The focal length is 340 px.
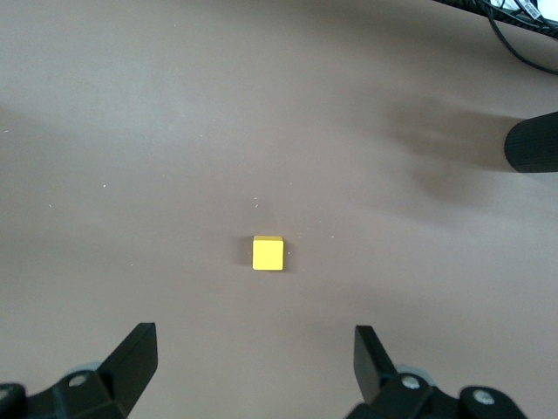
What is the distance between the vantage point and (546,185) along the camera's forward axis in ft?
2.016

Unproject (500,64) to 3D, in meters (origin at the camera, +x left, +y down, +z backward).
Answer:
(-0.390, -0.261, -0.595)

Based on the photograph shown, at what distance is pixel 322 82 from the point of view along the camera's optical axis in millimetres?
589

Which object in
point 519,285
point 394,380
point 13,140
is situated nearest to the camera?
point 394,380

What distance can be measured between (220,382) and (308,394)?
0.167 meters

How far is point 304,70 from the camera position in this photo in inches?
23.10

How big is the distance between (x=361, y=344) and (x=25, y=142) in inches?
26.59

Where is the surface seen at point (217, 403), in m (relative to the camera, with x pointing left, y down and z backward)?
(0.119, 0.361, -0.628)

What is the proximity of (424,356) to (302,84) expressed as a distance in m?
0.550

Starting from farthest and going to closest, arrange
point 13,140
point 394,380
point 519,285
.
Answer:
point 519,285 → point 13,140 → point 394,380

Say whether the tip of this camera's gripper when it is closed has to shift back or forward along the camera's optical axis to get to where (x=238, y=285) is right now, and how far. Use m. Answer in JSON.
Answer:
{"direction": "forward", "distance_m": 0.448}

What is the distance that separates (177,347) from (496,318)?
0.599 m

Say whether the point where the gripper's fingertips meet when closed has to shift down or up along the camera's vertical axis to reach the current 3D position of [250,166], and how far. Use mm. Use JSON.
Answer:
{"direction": "up", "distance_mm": 138}

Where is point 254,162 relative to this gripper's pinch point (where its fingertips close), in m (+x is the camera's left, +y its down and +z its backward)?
(0.037, -0.144, -0.433)

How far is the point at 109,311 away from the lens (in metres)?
0.608

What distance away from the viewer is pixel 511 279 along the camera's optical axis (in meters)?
0.626

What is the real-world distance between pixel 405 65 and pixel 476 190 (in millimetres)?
260

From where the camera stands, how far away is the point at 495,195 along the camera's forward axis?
2.012ft

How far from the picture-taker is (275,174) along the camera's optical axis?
59.9cm

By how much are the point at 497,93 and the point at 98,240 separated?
2.492 ft

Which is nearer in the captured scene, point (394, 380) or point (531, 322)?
point (394, 380)

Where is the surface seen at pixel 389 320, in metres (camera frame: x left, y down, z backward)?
(-0.201, 0.204, -0.625)

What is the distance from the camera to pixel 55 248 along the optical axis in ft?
1.957

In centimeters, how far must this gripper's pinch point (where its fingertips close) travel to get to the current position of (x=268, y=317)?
47.4

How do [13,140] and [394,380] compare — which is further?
[13,140]

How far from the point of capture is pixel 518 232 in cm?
62.0
